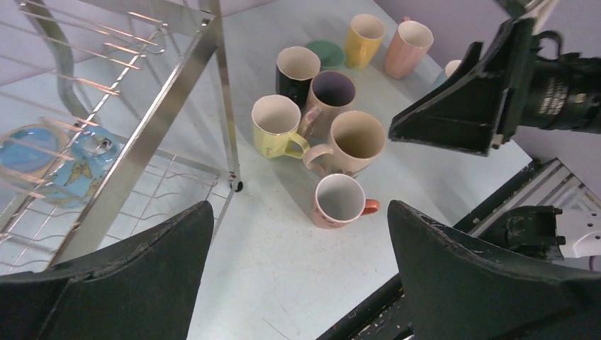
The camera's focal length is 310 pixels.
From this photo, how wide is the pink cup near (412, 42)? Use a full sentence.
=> From the image, the width of the pink cup near (412, 42) is estimated at 76 mm.
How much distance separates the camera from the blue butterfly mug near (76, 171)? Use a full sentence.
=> The distance from the camera to the blue butterfly mug near (76, 171) is 405 mm.
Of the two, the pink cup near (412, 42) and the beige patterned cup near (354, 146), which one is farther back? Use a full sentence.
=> Of the pink cup near (412, 42) and the beige patterned cup near (354, 146), the one with the larger depth is the pink cup.
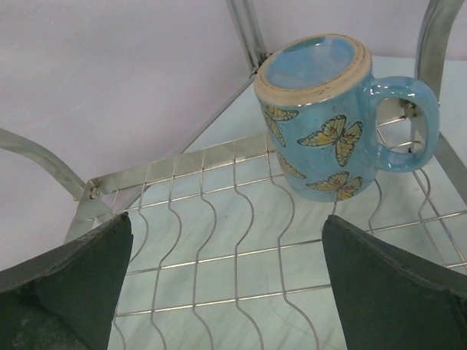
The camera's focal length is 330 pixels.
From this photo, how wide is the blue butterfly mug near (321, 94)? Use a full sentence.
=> From the image, the width of the blue butterfly mug near (321, 94) is estimated at 109 mm.
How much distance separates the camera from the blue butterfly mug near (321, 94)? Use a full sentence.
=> The distance from the camera to the blue butterfly mug near (321, 94) is 218 mm.
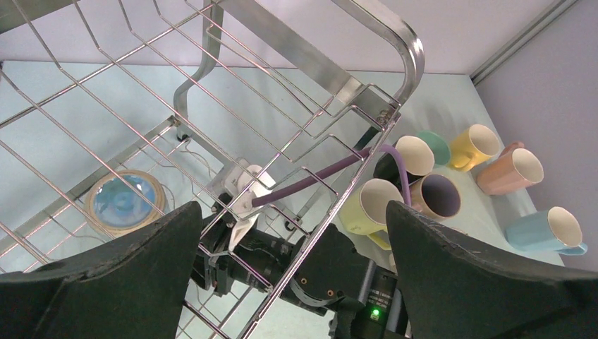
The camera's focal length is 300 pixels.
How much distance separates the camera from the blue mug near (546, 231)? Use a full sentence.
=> The distance from the camera to the blue mug near (546, 231) is 593 mm.
